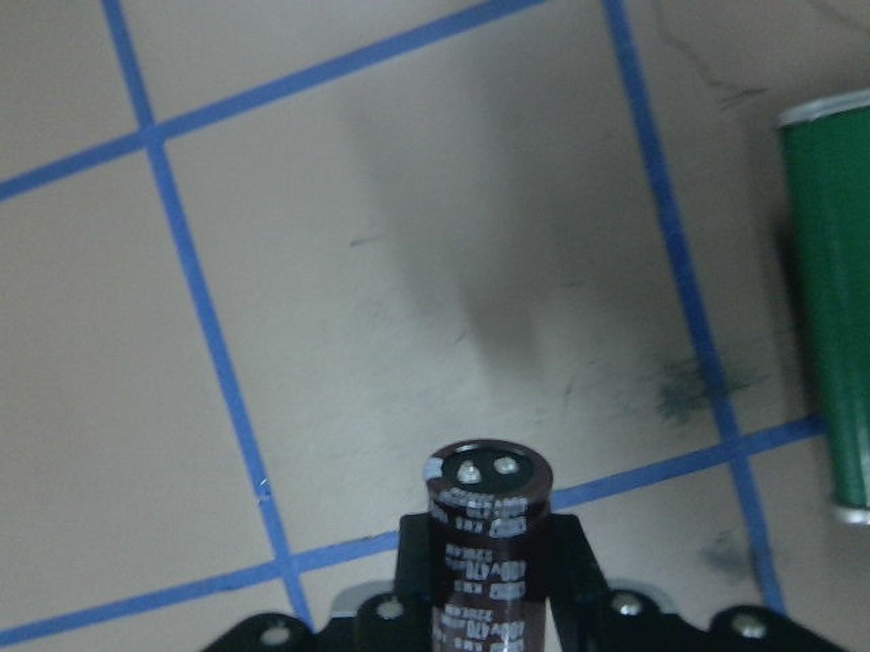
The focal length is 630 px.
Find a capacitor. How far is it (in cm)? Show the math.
Position in the image: (491, 485)
Endpoints: (430, 546), (549, 546)
Apparent size = 549 - 430 = 119 px
Actual size ≈ 2.8 cm
Depth = focal length × actual size / apparent size = 630 × 2.8 / 119 = 14.8 cm
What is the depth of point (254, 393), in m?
0.342
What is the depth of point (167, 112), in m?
0.333
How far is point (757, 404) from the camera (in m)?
0.312
